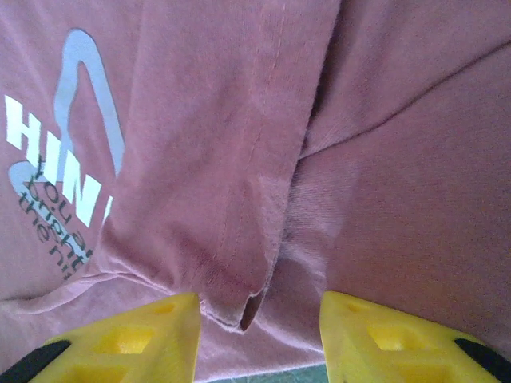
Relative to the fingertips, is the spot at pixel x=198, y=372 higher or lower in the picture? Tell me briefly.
In the picture, the spot at pixel x=198, y=372 appears lower than the fingertips.
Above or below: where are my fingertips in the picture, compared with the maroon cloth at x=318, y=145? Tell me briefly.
The fingertips appear below the maroon cloth at x=318, y=145 in the picture.
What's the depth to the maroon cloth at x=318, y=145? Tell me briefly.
Roughly 0.085 meters.
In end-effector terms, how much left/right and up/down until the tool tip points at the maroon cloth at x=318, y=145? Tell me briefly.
Slide 0.016 meters right and 0.046 meters up.
